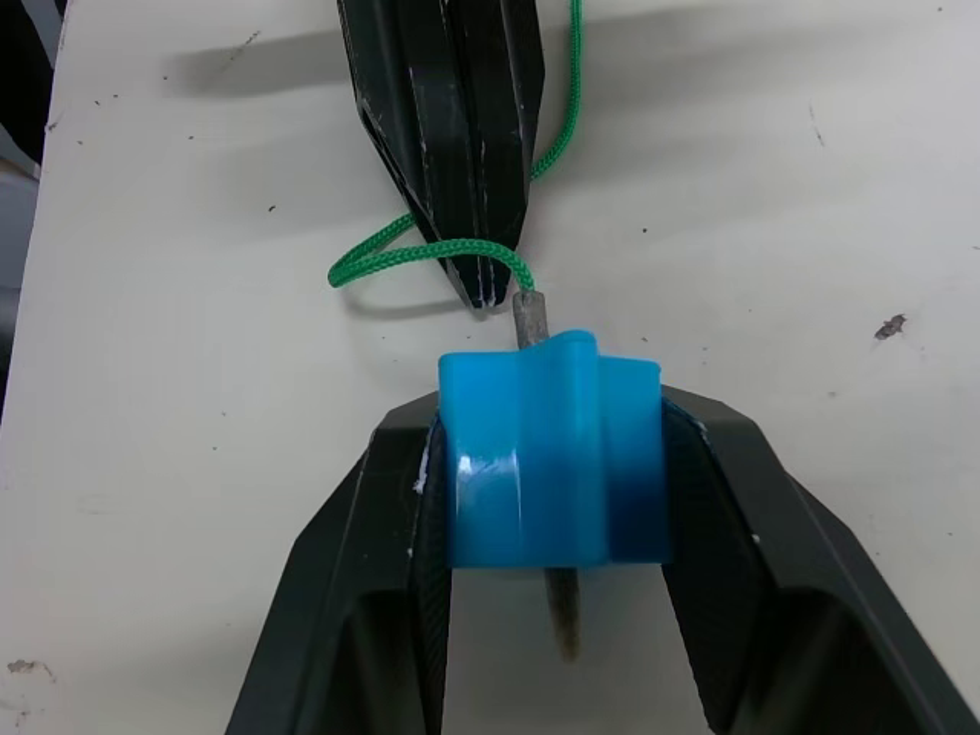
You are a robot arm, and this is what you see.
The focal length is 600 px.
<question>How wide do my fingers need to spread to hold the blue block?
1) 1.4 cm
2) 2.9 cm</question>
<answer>2</answer>
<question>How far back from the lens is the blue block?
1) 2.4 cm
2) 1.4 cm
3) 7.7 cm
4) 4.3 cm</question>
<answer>3</answer>
